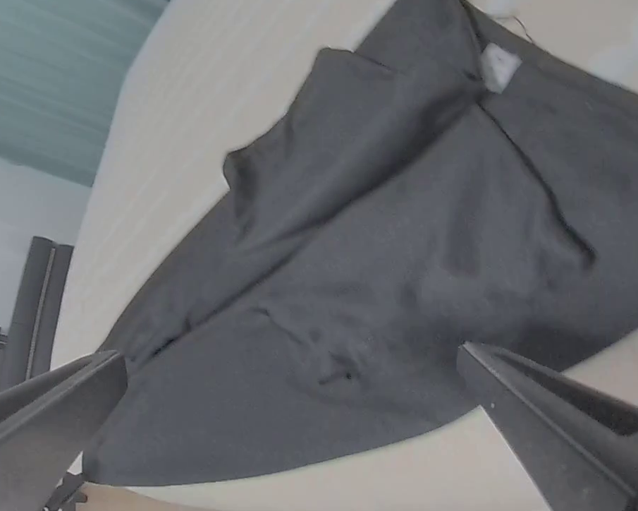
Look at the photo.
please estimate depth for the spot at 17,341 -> About 64.8 in
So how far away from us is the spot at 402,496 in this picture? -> About 6.0 in
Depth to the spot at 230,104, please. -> About 14.5 in
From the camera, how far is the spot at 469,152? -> About 5.9 in
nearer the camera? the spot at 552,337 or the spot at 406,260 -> The spot at 552,337
